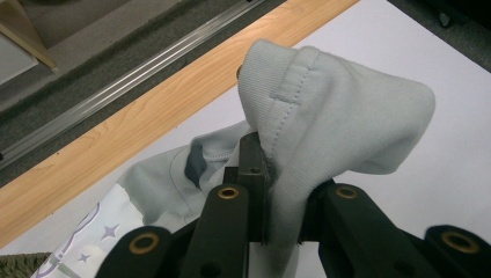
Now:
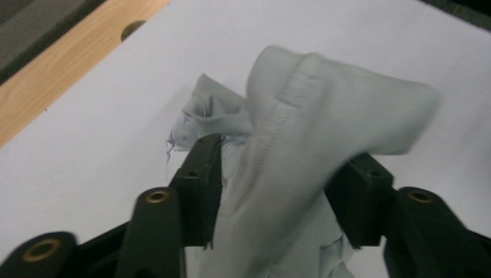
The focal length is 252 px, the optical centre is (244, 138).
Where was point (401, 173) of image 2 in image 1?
hidden
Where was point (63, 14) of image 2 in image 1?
[155, 13]
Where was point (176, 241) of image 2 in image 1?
on the gripper
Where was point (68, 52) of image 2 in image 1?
[193, 78]
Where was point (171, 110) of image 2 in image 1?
hidden
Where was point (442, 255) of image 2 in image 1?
on the gripper
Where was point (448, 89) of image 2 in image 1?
out of view
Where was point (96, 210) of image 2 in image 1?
hidden
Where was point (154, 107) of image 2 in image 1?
hidden
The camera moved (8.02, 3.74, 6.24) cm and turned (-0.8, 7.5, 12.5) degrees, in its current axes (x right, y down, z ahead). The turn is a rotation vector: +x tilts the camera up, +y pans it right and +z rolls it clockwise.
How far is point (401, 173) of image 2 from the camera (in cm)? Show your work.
In image 1: hidden, so can't triangulate
Depth ≈ 24.2 cm
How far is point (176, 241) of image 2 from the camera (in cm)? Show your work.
In image 1: it moves with the camera, so can't triangulate
Depth ≈ 5.4 cm
